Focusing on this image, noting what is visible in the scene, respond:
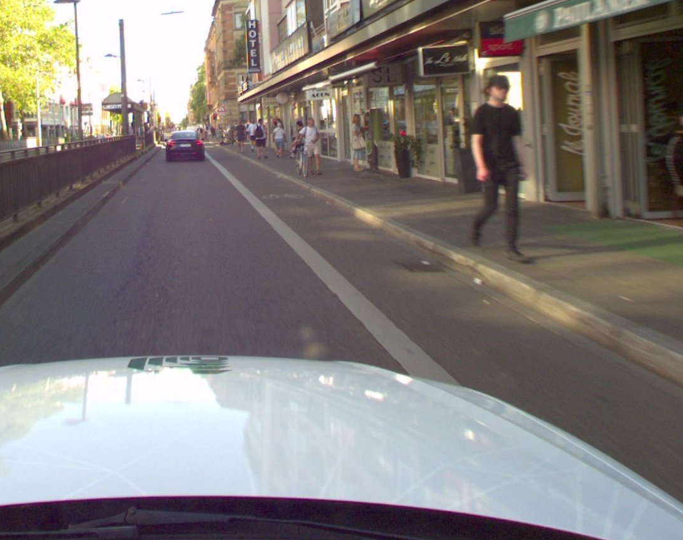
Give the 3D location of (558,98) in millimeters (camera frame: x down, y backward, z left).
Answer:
(-2666, -10414, -3238)

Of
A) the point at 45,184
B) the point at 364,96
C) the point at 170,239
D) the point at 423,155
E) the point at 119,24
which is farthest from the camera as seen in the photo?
the point at 119,24

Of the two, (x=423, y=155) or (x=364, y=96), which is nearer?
(x=423, y=155)

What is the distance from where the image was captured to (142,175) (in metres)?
19.2

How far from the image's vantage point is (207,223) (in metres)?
9.84

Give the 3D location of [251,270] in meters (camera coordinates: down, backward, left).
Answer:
(0.03, -6.68, 0.97)

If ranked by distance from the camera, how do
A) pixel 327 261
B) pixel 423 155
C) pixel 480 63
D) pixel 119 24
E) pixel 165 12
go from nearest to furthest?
pixel 327 261 < pixel 480 63 < pixel 423 155 < pixel 119 24 < pixel 165 12

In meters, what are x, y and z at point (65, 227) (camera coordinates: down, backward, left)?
(-0.47, -8.15, 3.85)

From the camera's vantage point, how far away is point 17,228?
7.02 m

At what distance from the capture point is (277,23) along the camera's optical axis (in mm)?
29741

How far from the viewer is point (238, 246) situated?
7985 millimetres

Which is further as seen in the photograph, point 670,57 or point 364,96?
point 364,96

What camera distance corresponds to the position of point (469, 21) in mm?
11440

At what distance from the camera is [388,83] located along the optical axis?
14.8 meters

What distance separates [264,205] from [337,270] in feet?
17.4

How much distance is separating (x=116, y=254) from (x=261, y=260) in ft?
5.88

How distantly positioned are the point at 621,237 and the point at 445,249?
1.82m

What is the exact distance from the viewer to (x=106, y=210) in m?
11.1

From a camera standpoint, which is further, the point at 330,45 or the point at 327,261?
the point at 330,45

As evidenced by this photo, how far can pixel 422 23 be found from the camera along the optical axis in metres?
11.3

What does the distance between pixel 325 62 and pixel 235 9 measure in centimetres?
5609

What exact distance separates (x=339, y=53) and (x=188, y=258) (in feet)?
36.9

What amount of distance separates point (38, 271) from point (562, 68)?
331 inches
